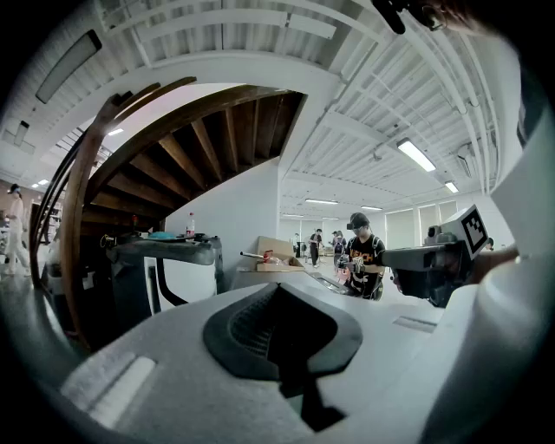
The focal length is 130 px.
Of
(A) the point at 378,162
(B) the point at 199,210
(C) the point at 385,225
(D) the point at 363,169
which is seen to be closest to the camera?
(B) the point at 199,210

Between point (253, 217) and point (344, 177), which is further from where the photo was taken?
point (344, 177)

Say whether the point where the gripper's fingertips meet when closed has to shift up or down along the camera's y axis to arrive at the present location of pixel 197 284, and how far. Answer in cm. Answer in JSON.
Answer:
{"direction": "down", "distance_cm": 33.1}

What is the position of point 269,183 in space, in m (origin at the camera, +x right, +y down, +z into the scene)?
(-0.143, -0.617, 2.218)

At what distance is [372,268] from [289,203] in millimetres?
3753

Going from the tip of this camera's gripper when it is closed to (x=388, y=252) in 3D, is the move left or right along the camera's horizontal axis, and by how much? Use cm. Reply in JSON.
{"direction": "right", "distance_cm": 15.0}

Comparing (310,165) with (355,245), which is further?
(310,165)

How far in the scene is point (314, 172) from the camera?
3.07m

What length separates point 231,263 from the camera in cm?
193.0

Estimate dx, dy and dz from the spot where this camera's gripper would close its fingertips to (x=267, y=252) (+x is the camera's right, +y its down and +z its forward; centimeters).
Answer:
(-12.5, 34.7, 139.7)

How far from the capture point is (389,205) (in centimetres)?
467.9

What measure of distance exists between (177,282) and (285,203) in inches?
173.50

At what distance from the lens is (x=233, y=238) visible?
197.6cm

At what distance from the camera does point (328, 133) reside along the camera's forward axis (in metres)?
1.76

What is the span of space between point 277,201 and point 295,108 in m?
1.42

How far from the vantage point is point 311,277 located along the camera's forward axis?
956 mm

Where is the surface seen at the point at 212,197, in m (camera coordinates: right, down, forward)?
(-1.020, -0.342, 1.929)

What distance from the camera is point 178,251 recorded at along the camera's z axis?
636 millimetres

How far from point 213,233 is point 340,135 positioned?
2.53 m

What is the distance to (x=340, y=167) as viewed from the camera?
2.71 m

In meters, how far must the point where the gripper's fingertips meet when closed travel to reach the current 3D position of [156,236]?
1.10

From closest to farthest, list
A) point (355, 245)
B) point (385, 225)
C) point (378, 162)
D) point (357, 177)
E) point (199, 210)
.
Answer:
point (355, 245), point (199, 210), point (378, 162), point (357, 177), point (385, 225)

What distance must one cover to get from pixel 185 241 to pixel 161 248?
225 millimetres

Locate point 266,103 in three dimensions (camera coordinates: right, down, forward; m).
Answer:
(-0.114, -1.215, 1.108)

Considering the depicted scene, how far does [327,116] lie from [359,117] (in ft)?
1.86

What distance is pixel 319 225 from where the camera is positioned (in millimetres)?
5546

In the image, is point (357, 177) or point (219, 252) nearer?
point (219, 252)
